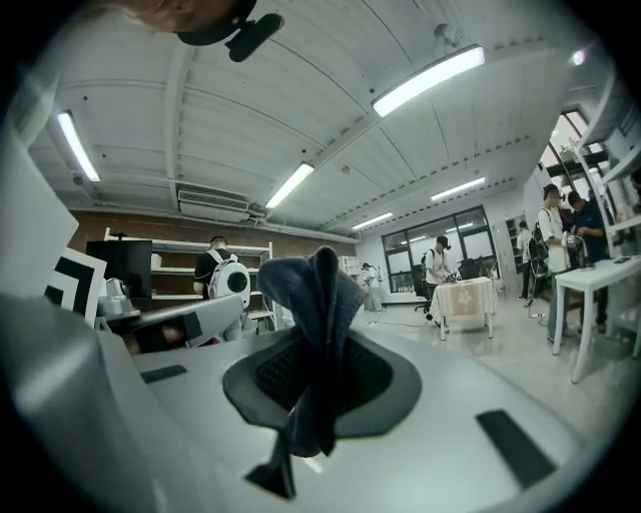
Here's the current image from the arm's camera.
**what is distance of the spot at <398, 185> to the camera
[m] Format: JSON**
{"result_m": 3.097}

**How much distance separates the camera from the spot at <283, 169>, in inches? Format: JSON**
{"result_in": 91.4}

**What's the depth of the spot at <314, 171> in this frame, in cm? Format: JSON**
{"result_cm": 216.9}

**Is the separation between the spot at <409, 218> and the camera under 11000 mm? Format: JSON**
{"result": true}

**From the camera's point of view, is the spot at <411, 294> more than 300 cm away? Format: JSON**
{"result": true}

